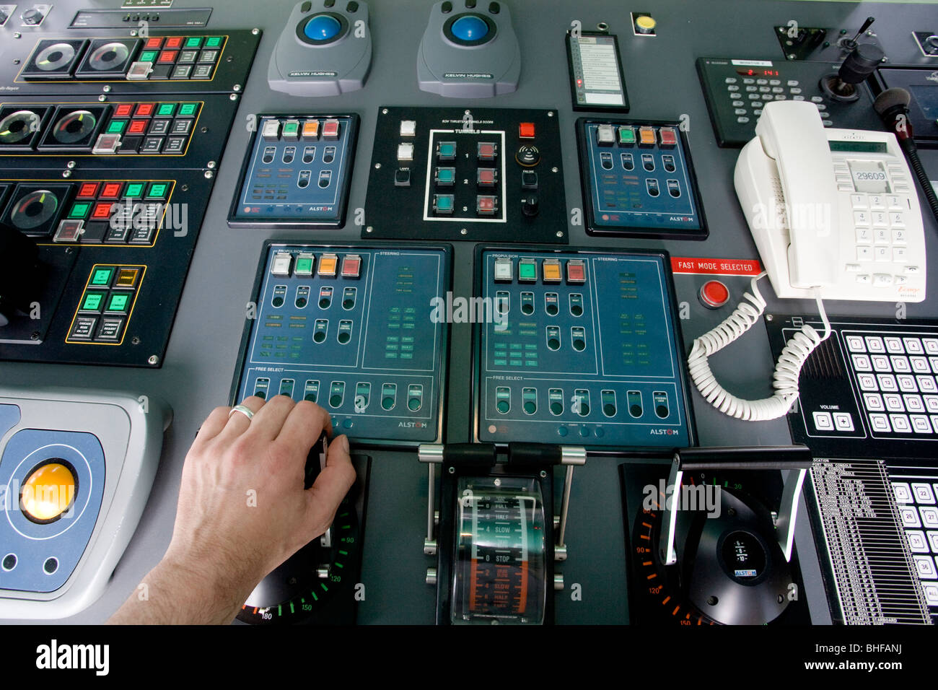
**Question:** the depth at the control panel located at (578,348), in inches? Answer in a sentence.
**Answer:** From where the picture was taken, the control panel located at (578,348) is about 21.1 inches away.

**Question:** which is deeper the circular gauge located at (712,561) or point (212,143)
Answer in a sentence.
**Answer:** Depth comparison of the circular gauge located at (712,561) and point (212,143): the farther is point (212,143).

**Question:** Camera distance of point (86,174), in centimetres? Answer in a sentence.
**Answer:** Point (86,174) has a depth from the camera of 63.8 centimetres.

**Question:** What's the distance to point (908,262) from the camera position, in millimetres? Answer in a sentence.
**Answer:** In camera coordinates, point (908,262) has a depth of 546 millimetres.

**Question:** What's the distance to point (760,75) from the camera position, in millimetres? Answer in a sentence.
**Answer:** Point (760,75) sits 695 millimetres from the camera.

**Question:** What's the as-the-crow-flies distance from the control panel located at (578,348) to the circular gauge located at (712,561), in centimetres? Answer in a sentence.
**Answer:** Measured in 3D, the distance from the control panel located at (578,348) to the circular gauge located at (712,561) is 19.4 centimetres.

